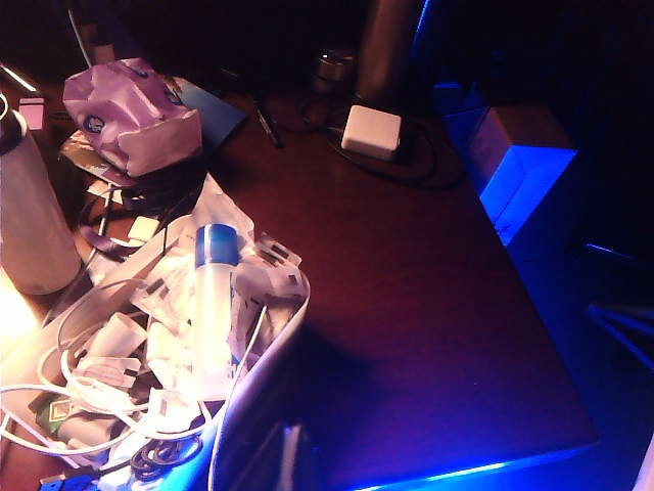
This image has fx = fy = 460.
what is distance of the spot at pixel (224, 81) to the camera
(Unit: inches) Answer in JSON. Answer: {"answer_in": 27.6}
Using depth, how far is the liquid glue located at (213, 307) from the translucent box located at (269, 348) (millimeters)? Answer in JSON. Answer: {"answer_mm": 63}
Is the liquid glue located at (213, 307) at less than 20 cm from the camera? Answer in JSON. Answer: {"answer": false}
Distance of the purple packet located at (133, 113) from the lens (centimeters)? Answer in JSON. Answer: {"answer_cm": 51.0}
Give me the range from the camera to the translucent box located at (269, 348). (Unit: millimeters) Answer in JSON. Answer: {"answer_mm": 377}
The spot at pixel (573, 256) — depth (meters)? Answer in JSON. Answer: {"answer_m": 1.624}
